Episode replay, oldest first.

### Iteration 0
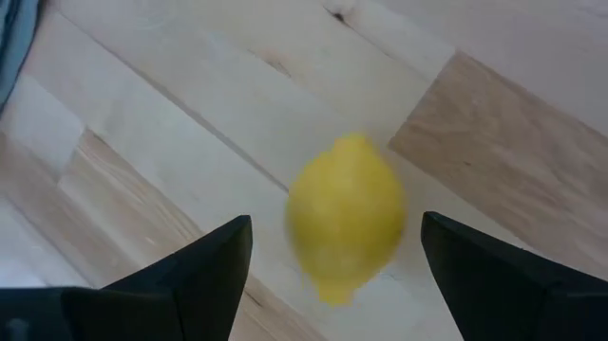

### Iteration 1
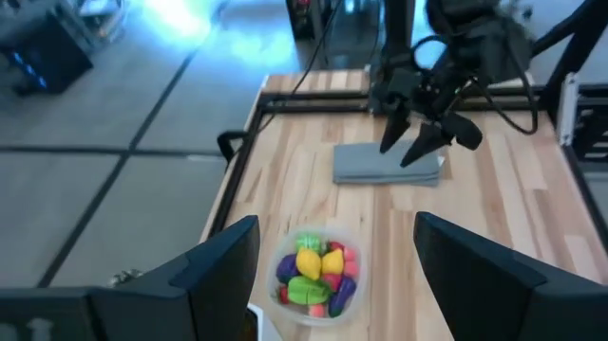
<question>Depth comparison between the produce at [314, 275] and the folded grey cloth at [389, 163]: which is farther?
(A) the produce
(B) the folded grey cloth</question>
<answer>B</answer>
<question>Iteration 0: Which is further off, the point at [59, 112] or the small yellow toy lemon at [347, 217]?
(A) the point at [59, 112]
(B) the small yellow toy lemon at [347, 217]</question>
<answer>A</answer>
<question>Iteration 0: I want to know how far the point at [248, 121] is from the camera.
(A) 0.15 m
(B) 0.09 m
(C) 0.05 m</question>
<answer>A</answer>
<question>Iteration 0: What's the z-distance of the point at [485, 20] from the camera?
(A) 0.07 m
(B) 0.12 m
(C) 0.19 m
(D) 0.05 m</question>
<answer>B</answer>
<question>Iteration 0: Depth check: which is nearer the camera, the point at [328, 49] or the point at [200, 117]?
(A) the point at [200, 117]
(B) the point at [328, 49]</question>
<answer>B</answer>
